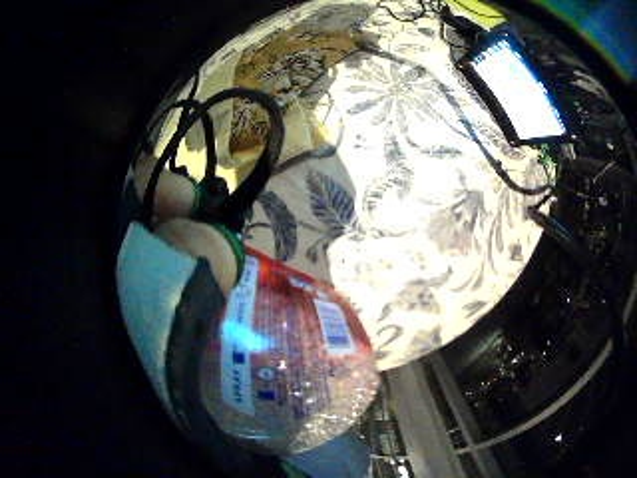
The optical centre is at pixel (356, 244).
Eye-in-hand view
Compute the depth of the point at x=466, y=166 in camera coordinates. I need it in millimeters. About 123 millimeters.
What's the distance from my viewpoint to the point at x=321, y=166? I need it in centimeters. It's 12.9 centimeters away.
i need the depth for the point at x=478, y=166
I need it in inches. Roughly 4.8 inches.
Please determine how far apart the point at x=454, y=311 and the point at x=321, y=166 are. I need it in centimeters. Around 26.3 centimeters, point to point.
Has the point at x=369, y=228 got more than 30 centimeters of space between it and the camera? No.
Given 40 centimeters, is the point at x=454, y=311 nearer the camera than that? Yes.
